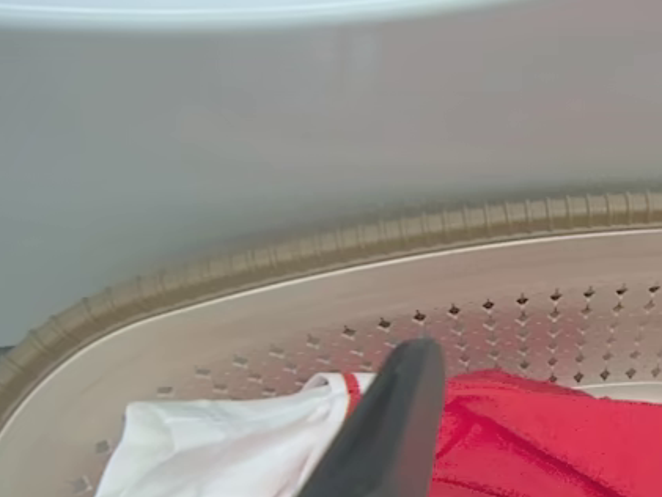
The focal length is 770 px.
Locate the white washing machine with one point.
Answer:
[521, 95]

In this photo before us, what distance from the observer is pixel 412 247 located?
0.198m

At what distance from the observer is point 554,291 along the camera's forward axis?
0.690 feet

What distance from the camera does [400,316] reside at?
21.9 centimetres

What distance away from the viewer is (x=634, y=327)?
0.228m

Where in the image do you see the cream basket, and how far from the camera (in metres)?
(459, 222), 0.194 metres
